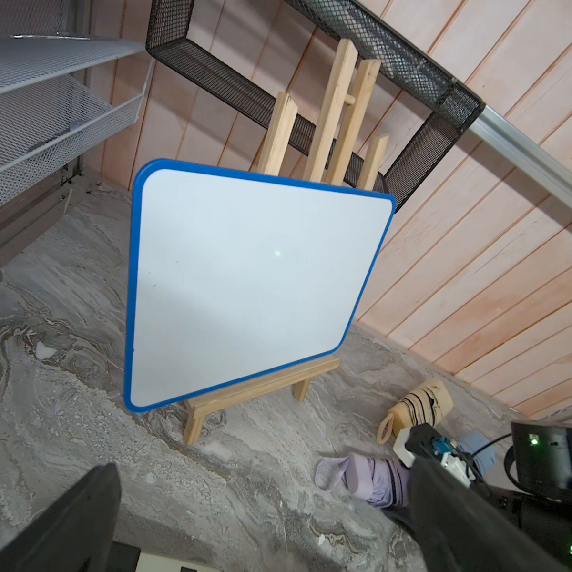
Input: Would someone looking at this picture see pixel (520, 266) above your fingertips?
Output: Yes.
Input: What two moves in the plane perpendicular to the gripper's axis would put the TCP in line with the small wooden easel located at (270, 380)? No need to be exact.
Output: 1 cm right / 16 cm down.
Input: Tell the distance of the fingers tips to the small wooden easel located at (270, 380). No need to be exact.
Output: 27 cm.
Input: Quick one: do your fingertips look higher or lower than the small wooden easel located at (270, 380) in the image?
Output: Lower.
